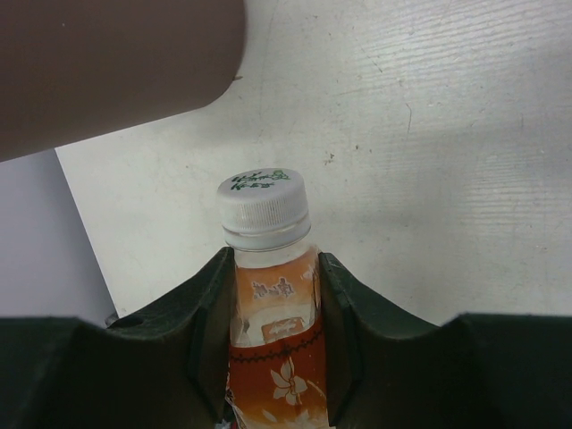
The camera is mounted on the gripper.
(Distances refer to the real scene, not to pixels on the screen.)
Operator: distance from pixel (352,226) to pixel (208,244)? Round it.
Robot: About 19 cm.
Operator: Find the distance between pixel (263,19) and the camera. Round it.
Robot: About 28 cm.
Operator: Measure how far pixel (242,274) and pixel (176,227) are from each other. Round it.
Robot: About 35 cm.
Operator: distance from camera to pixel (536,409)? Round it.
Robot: About 3 cm.
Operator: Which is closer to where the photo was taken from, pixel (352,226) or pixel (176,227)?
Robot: Pixel (352,226).
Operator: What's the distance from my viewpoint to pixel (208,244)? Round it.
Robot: About 42 cm.
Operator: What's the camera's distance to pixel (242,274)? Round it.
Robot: About 12 cm.
